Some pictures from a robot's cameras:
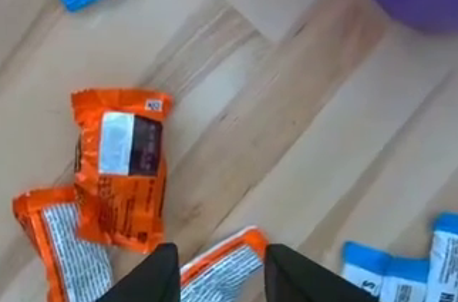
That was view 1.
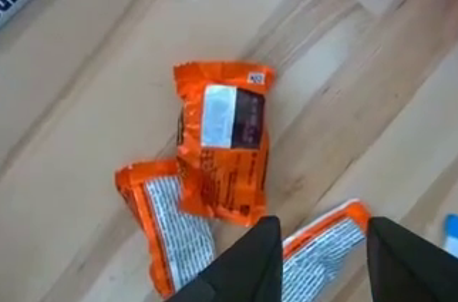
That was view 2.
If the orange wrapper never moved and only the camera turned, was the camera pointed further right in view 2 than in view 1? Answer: no
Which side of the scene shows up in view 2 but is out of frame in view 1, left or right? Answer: left
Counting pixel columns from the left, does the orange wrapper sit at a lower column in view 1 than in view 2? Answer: yes
